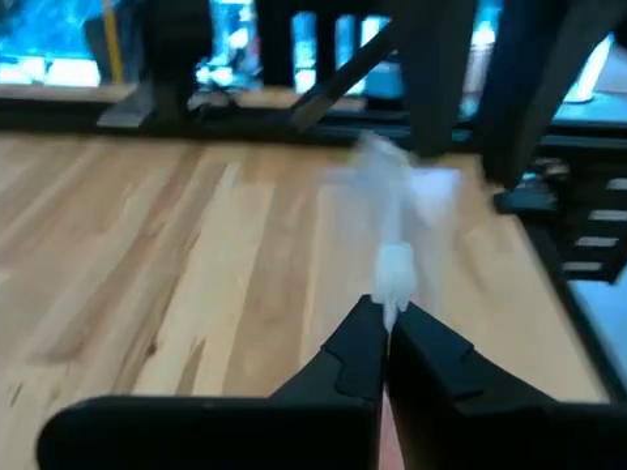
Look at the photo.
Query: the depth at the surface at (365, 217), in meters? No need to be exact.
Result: 0.39 m
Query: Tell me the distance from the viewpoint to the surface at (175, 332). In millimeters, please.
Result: 285 mm
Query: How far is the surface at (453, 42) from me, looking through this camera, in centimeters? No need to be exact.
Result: 10 cm
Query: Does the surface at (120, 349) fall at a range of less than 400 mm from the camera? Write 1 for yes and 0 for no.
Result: 1
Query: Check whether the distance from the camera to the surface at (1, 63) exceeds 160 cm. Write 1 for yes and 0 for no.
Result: 1
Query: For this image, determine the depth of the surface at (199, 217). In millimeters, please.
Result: 387 mm
